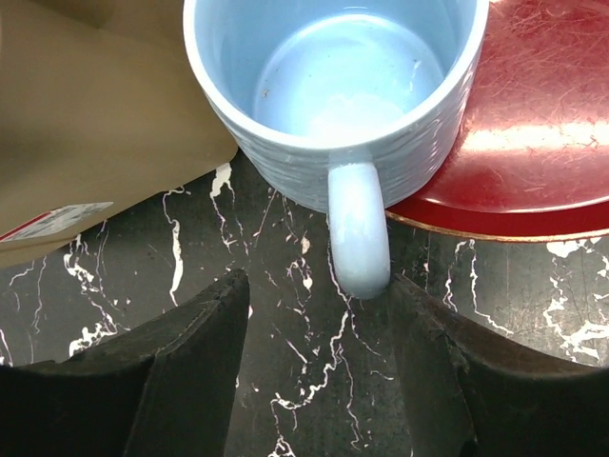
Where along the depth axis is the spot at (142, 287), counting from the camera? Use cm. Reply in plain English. The spot at (142, 287) is at a depth of 29.0 centimetres.
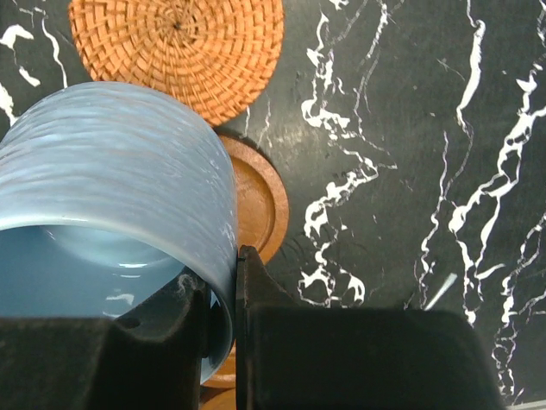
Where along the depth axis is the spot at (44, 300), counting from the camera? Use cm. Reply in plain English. The spot at (44, 300) is at a depth of 14.1 centimetres.
